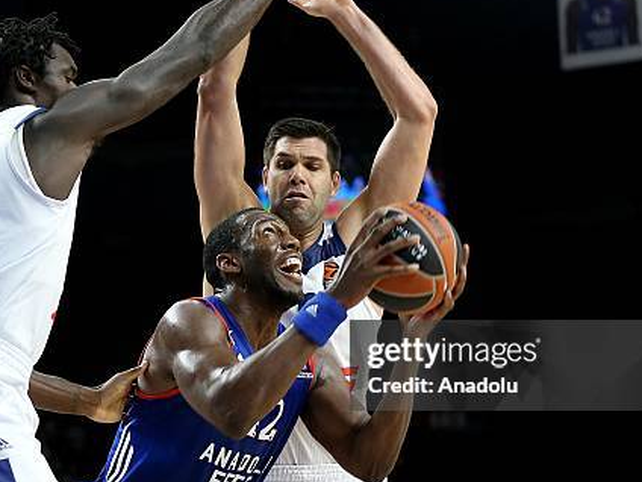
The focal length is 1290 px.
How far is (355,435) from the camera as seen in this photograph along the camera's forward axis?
159 inches

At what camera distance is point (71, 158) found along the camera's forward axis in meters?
3.54

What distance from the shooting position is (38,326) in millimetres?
3549

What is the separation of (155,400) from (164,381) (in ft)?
0.35

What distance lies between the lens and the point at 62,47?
3.96m

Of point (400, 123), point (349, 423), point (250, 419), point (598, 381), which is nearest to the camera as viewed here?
point (250, 419)

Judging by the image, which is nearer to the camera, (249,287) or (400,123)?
(249,287)

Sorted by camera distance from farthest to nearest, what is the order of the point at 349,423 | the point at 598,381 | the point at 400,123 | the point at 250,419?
the point at 598,381
the point at 400,123
the point at 349,423
the point at 250,419

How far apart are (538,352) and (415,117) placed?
11051mm

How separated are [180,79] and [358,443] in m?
1.24

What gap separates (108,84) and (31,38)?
42cm

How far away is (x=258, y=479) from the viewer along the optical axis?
402cm

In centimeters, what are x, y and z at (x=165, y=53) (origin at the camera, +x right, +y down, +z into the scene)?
(-45, -54, 375)

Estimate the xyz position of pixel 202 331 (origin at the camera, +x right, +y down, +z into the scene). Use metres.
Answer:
(-0.35, 0.26, 3.74)

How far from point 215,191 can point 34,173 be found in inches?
60.9

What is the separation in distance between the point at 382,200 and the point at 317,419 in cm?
123

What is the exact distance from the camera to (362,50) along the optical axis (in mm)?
5161

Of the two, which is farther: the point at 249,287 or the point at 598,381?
the point at 598,381

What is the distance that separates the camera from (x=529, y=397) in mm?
16565

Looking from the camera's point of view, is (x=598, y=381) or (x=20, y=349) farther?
(x=598, y=381)

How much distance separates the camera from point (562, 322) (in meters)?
17.4

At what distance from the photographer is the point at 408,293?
3470 millimetres

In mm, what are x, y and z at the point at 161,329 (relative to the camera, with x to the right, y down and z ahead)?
(-479, 266, 3856)
